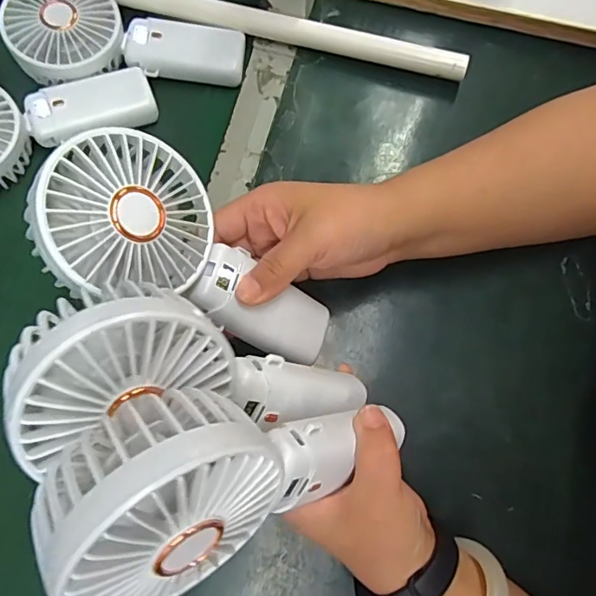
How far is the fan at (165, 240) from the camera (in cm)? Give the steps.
Edges: (26, 222), (330, 315)
True span: about 17.6 cm
Span in pixels = sqrt((330 - 26)^2 + (315 - 222)^2) = 318 px
Focal length: about 520 px
Depth = focal length * true span / span in pixels = 520 * 17.6 / 318 = 28.8 cm
